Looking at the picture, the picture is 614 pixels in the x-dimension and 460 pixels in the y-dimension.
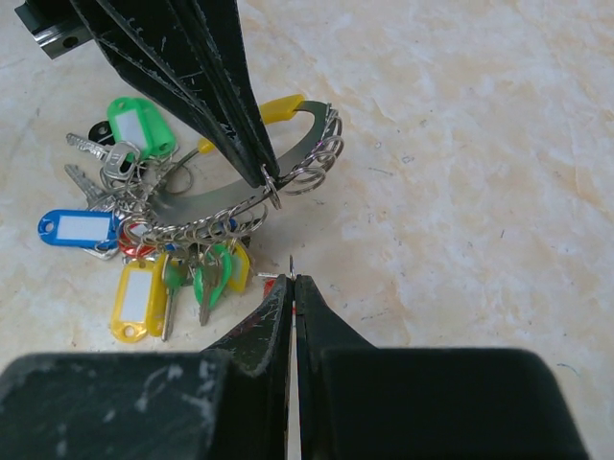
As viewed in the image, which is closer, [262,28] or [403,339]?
[403,339]

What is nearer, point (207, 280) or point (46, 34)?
point (46, 34)

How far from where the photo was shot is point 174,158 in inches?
9.92

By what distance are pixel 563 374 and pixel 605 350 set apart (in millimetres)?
43

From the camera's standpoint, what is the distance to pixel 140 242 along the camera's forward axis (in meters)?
0.221

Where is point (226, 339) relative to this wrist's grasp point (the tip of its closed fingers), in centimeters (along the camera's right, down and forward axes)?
(-1.4, 0.4, -6.5)

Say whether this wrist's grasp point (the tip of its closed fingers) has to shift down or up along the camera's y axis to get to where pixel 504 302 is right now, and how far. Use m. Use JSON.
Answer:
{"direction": "down", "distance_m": 0.029}

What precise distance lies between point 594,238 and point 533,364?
0.339m

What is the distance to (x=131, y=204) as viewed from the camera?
0.225 m

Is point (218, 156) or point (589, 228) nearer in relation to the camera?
point (218, 156)

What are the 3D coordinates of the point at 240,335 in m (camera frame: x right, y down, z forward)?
(-0.015, 0.024, 0.087)

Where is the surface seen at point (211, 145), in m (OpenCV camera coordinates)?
(-0.065, -0.060, 0.257)

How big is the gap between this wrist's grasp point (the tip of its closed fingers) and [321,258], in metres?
0.103

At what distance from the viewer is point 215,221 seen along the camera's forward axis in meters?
0.170

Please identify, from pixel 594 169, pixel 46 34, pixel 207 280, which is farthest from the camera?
pixel 594 169

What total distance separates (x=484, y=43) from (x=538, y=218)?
17.0 cm

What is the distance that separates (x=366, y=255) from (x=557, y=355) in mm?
155

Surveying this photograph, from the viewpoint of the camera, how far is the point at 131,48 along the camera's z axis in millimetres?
135

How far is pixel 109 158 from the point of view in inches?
9.28

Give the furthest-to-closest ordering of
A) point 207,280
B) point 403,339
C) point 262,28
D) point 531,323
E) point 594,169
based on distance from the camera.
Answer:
point 594,169, point 262,28, point 531,323, point 403,339, point 207,280

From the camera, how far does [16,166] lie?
0.232m

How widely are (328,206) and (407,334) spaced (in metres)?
0.101

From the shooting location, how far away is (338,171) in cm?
27.3

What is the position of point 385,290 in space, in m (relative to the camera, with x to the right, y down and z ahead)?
(0.053, 0.039, 0.253)

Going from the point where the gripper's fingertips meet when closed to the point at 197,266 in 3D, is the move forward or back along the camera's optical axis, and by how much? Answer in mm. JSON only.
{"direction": "forward", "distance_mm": 64}

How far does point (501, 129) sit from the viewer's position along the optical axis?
1.030 ft

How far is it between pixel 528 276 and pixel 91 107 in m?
0.333
